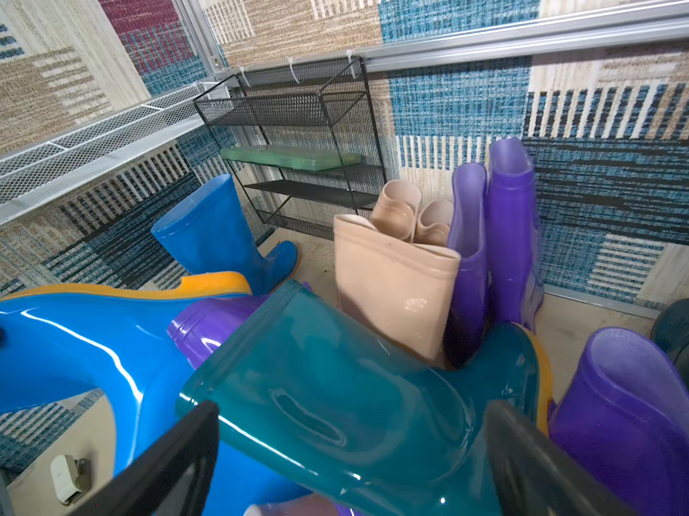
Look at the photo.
Where in the image do you see a dark teal boot, and how far from the camera (in inches)? -> (x=346, y=379), 9.4 in
Straight-line distance, the point at (x=256, y=56) to the point at (x=277, y=131)? [inches] -> 5.8 in.
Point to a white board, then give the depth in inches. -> No white board in view, so I can't say.
